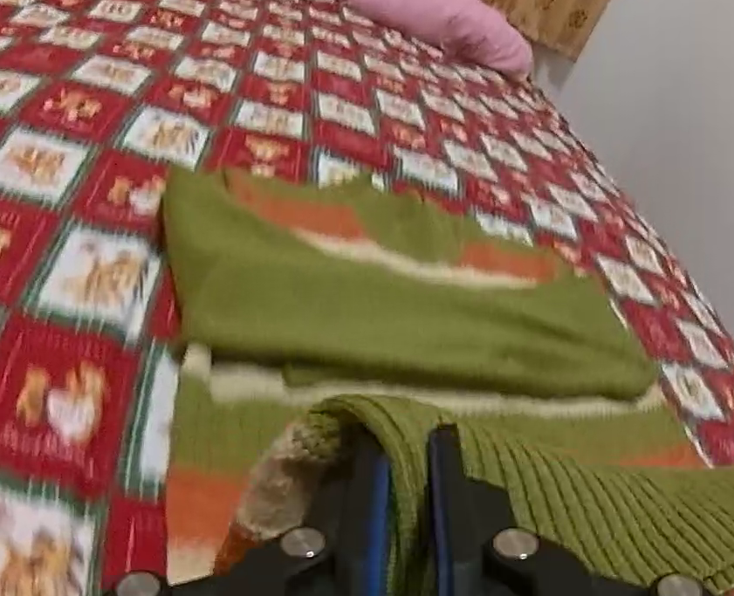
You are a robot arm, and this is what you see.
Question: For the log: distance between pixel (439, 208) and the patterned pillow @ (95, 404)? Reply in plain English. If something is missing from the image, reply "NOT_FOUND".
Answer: NOT_FOUND

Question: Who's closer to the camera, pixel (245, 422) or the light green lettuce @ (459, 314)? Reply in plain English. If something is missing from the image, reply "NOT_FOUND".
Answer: NOT_FOUND

Question: Where in the image can you see the sweater? If something is missing from the image, reply "NOT_FOUND".
Answer: (408, 312)

Question: What's the distance from my viewpoint to pixel (65, 335)? Reply in plain English.
Answer: It's 263mm away.

Question: Can you estimate how far pixel (369, 345) is from pixel (342, 221)? Reply in plain English.
Answer: 163mm or so.

Question: Is there a pink pillow in this image? Answer yes or no.
Answer: Yes.

